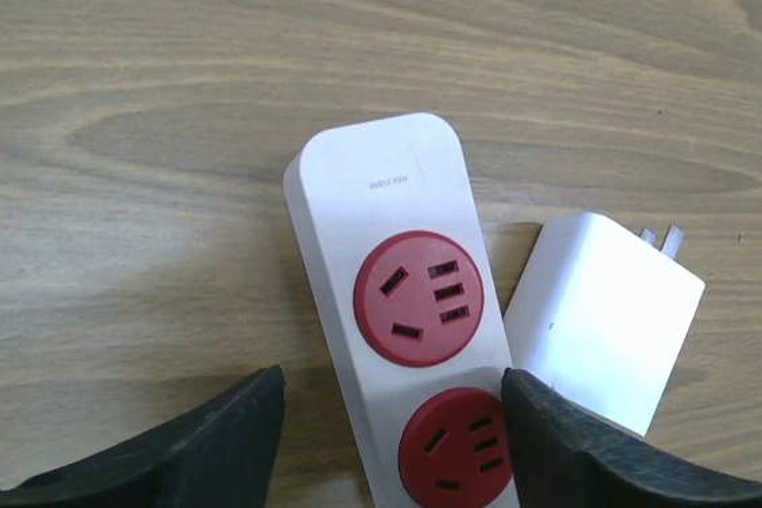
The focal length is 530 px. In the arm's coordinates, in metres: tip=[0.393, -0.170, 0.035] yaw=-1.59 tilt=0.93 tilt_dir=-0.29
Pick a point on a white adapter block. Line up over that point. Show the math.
White adapter block: at (602, 307)
Going straight down, the gripper lands at: (392, 378)
Error right in the picture ≈ 0.064 m
Error up in the picture ≈ 0.019 m
Picture right, in the arm's axes = (cos(yaw), sin(yaw)) = (cos(-1.59), sin(-1.59)) = (-0.019, -1.000)
Picture up, in the arm's axes = (-sin(yaw), cos(yaw)) = (1.000, -0.019)
Move = error right × picture right + error up × picture up = 0.064 × (-0.019, -1.000) + 0.019 × (1.000, -0.019) = (0.018, -0.064) m
Goal = tip + move = (0.393, -0.170) + (0.018, -0.064) = (0.411, -0.234) m
Distance to move = √(0.018² + (-0.064)²) = 0.066 m
Lined up before moving (within 0.02 m)? 0.066 ≥ 0.02, so no
